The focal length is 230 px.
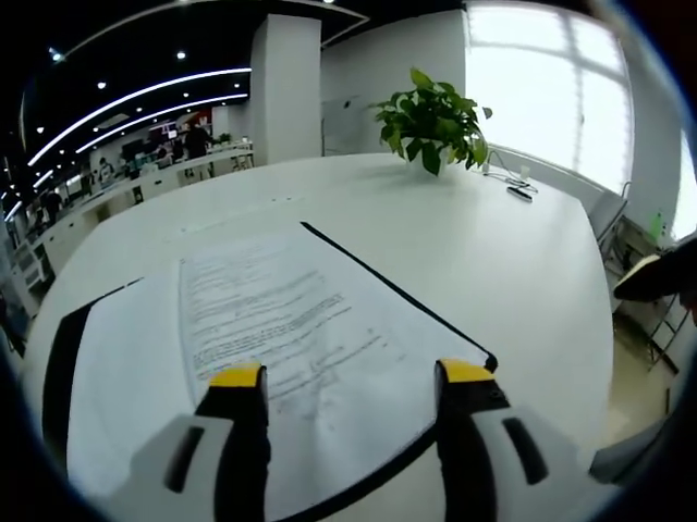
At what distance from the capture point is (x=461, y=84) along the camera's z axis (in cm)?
159.7

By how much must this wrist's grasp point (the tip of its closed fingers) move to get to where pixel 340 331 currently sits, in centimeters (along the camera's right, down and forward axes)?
(-1.1, -0.8, 4.4)

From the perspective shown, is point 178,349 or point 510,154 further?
point 510,154

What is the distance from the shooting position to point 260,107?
2.095 metres

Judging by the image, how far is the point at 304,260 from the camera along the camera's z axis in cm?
24.1

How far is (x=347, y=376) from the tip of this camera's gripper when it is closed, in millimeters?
18

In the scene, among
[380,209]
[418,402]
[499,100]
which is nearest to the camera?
[418,402]

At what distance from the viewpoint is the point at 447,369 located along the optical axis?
92 mm

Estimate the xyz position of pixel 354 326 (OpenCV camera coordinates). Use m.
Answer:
(0.002, 0.048, 0.163)

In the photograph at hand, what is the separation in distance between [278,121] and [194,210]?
2354 millimetres

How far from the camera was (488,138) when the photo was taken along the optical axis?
168.8cm

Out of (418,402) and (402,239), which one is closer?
(418,402)

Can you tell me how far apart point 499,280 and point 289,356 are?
237 mm

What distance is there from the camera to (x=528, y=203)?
54.5cm

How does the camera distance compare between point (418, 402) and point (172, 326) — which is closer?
point (418, 402)

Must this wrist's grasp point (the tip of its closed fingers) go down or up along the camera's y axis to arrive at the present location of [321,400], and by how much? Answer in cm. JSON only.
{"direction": "down", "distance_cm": 2.2}

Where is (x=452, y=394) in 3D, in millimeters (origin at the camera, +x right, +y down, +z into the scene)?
(39, 51, 71)

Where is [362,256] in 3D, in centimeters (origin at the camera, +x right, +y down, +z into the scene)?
(1.3, -0.6, 27.0)

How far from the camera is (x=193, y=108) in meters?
3.988

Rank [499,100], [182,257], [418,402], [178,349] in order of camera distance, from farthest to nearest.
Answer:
[499,100] > [182,257] > [178,349] > [418,402]

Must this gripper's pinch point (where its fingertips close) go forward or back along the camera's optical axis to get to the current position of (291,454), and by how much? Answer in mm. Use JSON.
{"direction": "back", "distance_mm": 31}

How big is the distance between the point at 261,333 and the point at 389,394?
100 mm

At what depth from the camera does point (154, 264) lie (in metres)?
0.248

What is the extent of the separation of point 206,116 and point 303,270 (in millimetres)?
6893

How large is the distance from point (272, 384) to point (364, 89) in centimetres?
341.7

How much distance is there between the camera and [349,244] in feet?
0.963

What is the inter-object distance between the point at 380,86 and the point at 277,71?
4.299 feet
